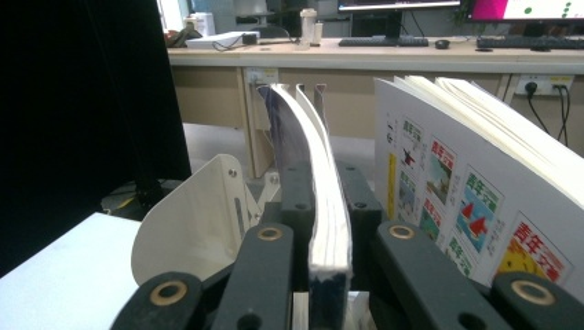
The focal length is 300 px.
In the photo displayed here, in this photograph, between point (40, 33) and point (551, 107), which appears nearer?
point (40, 33)

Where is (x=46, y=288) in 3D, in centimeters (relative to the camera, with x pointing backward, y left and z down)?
(-38.5, 31.8, 15.9)

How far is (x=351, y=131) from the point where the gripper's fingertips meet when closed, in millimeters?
1422

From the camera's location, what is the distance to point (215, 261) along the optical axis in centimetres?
34.3

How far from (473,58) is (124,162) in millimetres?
1667

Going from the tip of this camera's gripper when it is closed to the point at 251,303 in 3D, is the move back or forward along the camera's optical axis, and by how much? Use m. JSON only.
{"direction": "back", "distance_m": 0.062}

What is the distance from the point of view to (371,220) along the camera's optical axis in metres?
0.079

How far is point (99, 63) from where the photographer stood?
4.007 feet

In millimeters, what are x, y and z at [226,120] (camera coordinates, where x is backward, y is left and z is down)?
(-1682, 366, -256)

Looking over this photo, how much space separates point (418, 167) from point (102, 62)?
140.5cm

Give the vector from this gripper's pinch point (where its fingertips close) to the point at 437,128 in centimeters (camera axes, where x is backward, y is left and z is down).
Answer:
(-3.8, -6.5, -2.5)

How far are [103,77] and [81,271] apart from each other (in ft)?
3.645

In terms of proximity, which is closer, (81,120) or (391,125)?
(391,125)

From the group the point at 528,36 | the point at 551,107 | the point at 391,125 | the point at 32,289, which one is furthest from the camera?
the point at 528,36

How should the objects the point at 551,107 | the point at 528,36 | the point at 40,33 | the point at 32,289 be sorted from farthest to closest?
the point at 528,36 → the point at 551,107 → the point at 40,33 → the point at 32,289

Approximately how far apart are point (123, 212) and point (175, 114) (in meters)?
0.572

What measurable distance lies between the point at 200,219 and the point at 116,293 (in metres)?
0.182

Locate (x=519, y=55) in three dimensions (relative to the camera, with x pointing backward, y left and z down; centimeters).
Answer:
(-117.3, -90.0, -43.6)

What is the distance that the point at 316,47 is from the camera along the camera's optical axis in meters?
1.521

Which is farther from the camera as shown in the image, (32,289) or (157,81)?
(157,81)

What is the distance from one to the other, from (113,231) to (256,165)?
1325 mm

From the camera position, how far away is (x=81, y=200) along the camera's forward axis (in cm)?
134.2

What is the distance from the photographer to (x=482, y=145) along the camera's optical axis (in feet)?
0.385

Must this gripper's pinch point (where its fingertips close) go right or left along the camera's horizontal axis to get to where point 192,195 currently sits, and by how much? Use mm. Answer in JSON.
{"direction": "left", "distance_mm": 102}

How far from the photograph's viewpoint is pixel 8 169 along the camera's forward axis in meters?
1.051

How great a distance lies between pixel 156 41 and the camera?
122.4 centimetres

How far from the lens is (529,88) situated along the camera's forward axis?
1185mm
